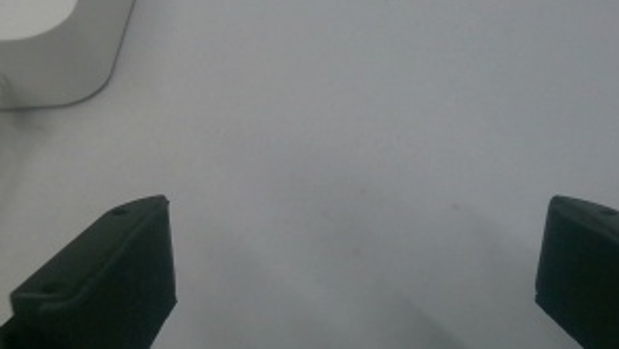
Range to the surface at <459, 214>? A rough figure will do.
0.15 m
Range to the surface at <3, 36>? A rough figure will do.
0.15 m
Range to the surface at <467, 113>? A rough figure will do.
0.17 m
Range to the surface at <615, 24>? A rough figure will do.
0.20 m
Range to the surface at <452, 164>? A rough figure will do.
0.16 m
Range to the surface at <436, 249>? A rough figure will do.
0.14 m
